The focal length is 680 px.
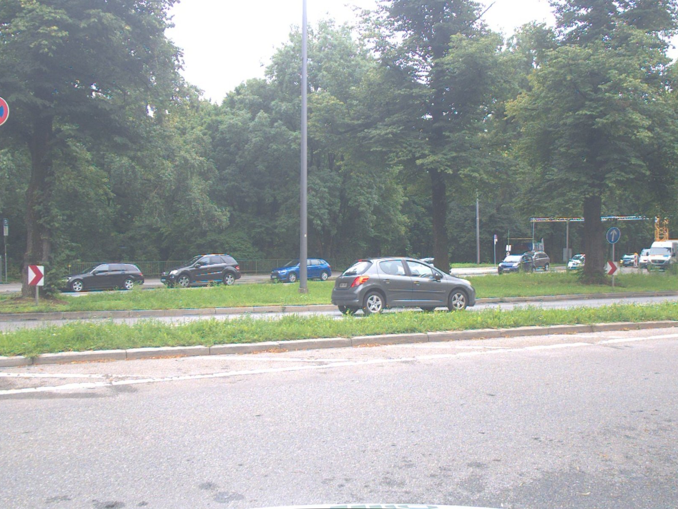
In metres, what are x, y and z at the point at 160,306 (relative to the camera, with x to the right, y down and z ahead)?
(-4.93, 1.35, 18.95)

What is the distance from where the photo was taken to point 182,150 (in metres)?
49.8

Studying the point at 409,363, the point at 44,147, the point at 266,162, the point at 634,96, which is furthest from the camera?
the point at 266,162

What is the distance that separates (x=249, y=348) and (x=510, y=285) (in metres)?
19.6

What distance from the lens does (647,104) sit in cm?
2644

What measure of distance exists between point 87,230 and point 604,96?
102ft

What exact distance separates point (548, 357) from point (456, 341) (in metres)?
1.89

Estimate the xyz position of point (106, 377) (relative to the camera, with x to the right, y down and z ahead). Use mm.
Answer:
(-2755, 1383, 8137)

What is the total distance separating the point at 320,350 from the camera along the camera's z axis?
10559 mm

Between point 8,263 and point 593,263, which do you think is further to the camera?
point 8,263

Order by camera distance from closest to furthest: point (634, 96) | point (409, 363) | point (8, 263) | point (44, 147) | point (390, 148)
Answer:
1. point (409, 363)
2. point (44, 147)
3. point (634, 96)
4. point (390, 148)
5. point (8, 263)

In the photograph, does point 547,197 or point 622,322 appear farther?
point 547,197

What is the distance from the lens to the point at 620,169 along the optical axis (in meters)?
28.4

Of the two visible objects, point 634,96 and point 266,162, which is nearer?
point 634,96

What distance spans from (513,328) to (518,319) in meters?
0.49

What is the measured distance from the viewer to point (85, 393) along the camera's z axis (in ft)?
24.2

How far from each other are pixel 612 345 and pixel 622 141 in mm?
16694

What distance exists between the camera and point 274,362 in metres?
9.37

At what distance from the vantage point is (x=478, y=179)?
2994 centimetres

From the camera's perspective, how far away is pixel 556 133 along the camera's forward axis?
99.9 ft

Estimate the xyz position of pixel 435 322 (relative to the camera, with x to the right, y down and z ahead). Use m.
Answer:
(1.71, 1.13, 12.03)

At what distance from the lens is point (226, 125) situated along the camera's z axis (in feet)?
166

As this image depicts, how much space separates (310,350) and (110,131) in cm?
1187
